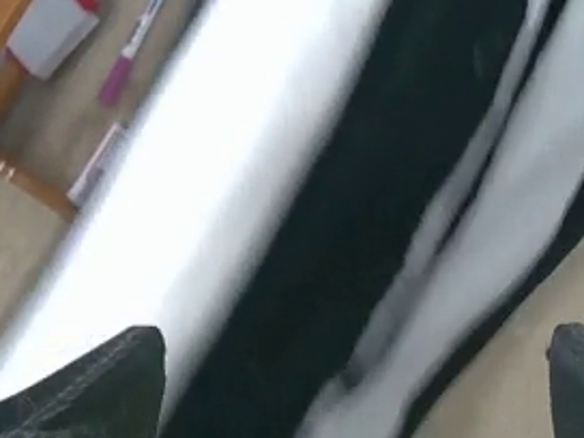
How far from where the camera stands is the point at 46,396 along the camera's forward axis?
0.368 ft

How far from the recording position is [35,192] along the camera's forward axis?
64.9 centimetres

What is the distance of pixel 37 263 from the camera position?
68.4 cm

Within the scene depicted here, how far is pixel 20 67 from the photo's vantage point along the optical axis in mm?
707

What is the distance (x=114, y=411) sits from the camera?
0.127 meters

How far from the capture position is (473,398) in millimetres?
508

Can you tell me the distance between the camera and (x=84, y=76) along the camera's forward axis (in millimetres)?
704

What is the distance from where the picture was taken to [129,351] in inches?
5.31

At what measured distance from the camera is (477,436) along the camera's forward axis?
1.644ft
